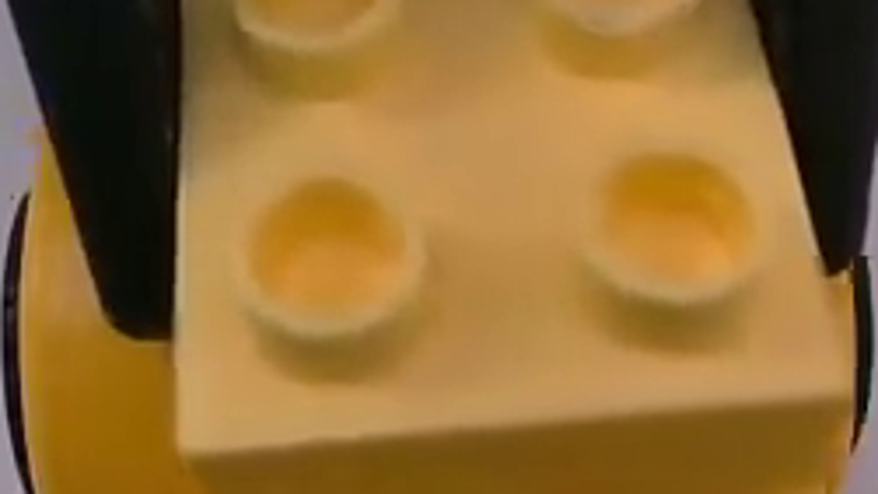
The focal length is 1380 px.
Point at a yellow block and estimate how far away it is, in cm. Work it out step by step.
Location: (505, 296)
Opposite edges: (179, 226), (796, 180)
Span in pixels = √((796 - 179)² + (226 - 180)²) = 619 px
True span ≈ 3.2 cm
Distance from the camera = focal length · true span / span in pixels = 1380 · 3.2 / 619 = 7.1 cm
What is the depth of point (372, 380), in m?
0.07
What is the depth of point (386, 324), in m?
0.07
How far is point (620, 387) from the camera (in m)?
0.07
